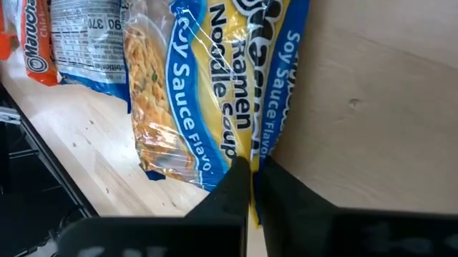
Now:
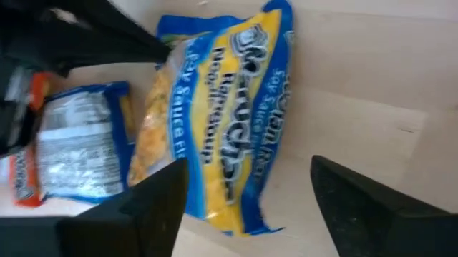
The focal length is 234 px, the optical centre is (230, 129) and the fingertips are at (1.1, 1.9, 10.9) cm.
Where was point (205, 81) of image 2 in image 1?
out of view
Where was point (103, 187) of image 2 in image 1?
[103, 69]
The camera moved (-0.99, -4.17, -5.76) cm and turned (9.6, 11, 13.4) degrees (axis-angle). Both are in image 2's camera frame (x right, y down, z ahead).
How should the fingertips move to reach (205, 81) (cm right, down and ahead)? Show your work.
Same point in image 1: out of view, so can't triangulate
Depth by eye: about 14.4 cm
Right of the camera = (x - centre x) * depth / focal length = (205 - 230) * 14.4 / 234 = -1.5 cm
Down from the camera = (y - centre y) * depth / focal length = (81 - 129) * 14.4 / 234 = -3.0 cm
From the fingertips = (right, down, depth) - fingertips = (-1.5, -3.0, 14.4) - (1.1, 1.9, 10.9) = (-2.6, -4.9, 3.5) cm
Between the fingers? no
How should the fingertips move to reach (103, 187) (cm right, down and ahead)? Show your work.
Same point in image 1: (103, 69)
Lens distortion: small
Without the rotation = (103, 69) rotated by (-9.6, -11, -13.4) degrees = (33, 144)
Parallax in x = 33 - 103 = -70 px
Pixels from centre = 33 - 230 = -197 px
Depth = (focal length * move right - pixels from centre * move ahead) / parallax = (234 * (-0.99) - (-197) * (-5.76)) / (-70) = (-231.66 - 1134.72) / (-70) = -1366.38 / (-70) = 19.5 cm
Right of the camera = (x - centre x) * depth / focal length = (103 - 230) * 19.5 / 234 = -10.6 cm
Down from the camera = (y - centre y) * depth / focal length = (187 - 129) * 19.5 / 234 = 4.8 cm
From the fingertips = (right, down, depth) - fingertips = (-10.6, 4.8, 19.5) - (1.1, 1.9, 10.9) = (-11.7, 2.9, 8.6) cm
Between the fingers? no
